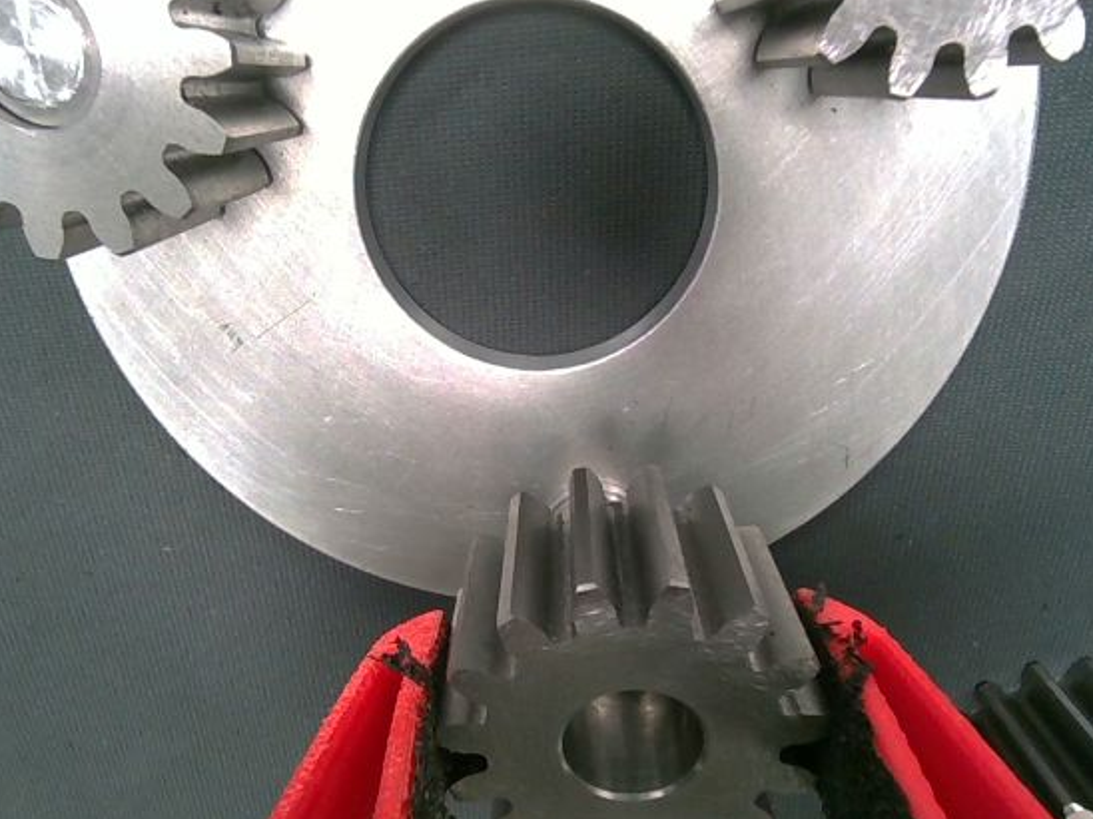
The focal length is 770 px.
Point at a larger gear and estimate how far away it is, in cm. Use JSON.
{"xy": [633, 662], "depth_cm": 7.4}
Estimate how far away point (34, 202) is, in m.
0.08
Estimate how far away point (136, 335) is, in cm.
11.3
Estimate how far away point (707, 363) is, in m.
0.12
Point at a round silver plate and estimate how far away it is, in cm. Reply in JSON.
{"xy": [367, 429], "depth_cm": 12.0}
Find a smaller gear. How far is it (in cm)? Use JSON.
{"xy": [904, 24], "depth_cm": 7.3}
